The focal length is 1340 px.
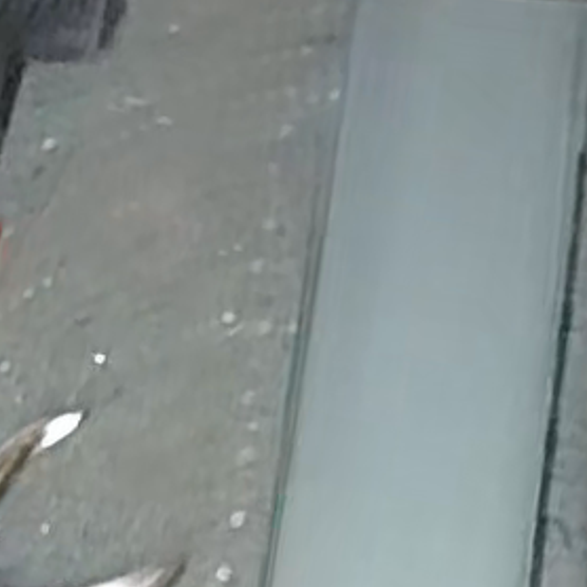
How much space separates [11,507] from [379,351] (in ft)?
0.61

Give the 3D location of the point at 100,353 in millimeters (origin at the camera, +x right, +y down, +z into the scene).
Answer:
(-93, 29, 638)

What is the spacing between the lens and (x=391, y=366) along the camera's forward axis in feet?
2.08

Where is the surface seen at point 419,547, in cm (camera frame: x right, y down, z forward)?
(5.5, 11.1, 58.0)

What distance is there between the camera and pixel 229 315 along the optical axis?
0.66 meters

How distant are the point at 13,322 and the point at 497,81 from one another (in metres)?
0.28

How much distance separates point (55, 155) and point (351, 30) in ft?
0.54

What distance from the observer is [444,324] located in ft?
2.12

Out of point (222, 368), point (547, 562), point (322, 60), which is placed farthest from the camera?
point (322, 60)

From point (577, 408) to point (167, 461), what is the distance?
191mm

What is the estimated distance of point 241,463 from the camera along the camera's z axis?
0.61 metres

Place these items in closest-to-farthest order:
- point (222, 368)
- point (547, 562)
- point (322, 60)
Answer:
point (547, 562) → point (222, 368) → point (322, 60)

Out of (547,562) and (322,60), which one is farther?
(322,60)

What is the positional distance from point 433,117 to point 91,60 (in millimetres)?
187

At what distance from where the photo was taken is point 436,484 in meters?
0.60

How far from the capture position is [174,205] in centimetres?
68.6

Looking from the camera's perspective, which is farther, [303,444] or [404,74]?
[404,74]

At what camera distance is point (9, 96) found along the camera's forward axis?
71.6 centimetres

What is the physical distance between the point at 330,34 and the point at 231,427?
0.23 meters

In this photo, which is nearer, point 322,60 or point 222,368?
point 222,368

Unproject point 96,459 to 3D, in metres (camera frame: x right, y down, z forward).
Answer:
(-0.091, 0.077, 0.611)

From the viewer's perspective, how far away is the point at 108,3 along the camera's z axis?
0.75 metres

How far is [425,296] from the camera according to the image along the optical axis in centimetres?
65.4
